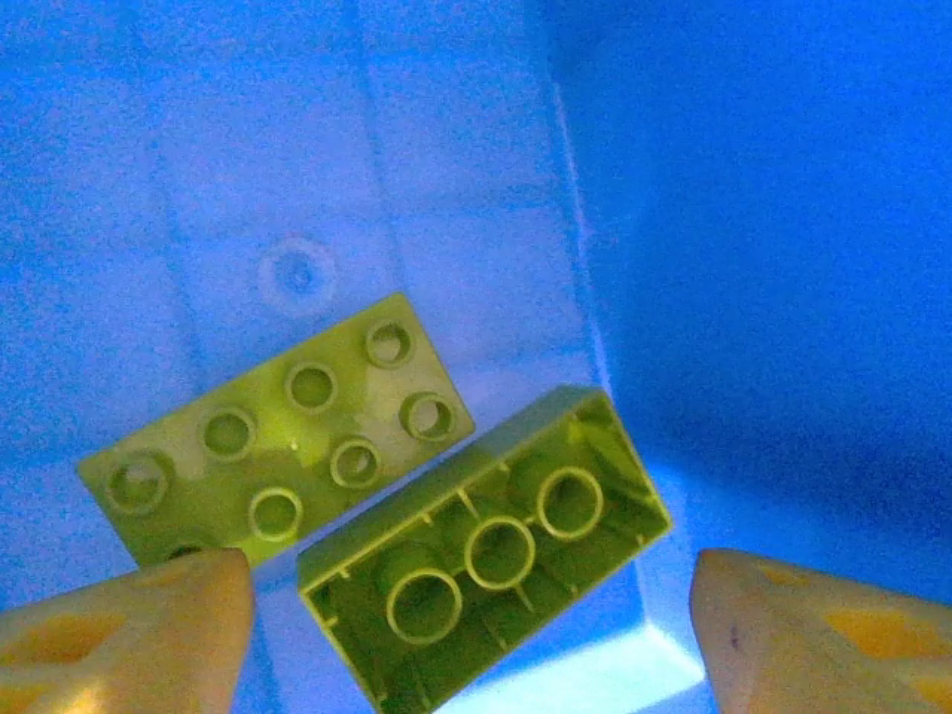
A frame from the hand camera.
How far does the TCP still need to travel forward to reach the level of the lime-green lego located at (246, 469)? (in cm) about 2.9 cm
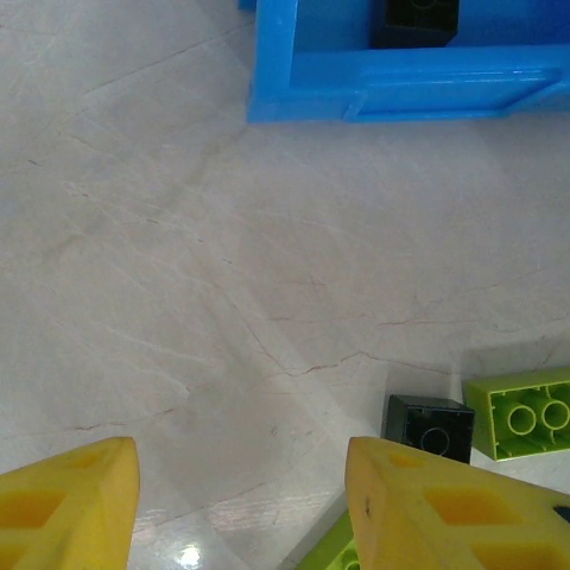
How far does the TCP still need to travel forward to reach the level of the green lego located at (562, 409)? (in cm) about 9.3 cm
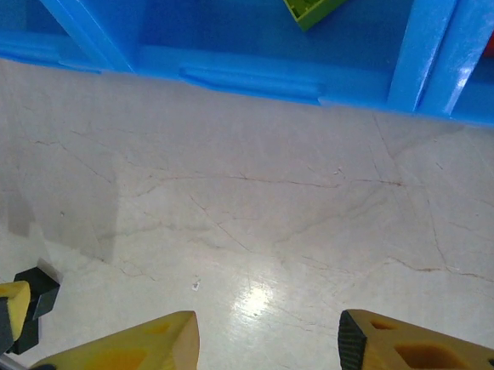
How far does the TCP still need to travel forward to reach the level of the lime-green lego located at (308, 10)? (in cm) about 13.6 cm
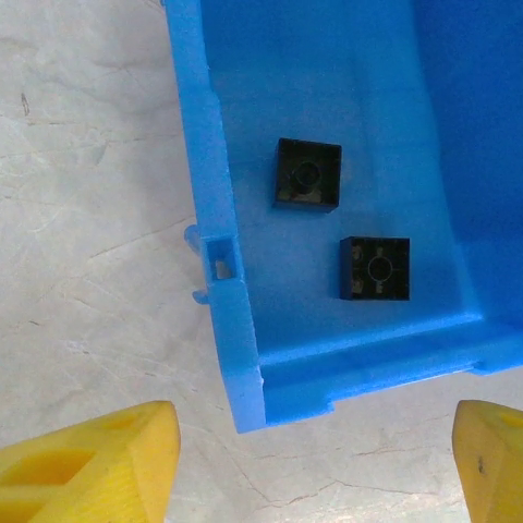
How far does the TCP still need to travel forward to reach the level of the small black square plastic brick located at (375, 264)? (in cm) about 12.9 cm
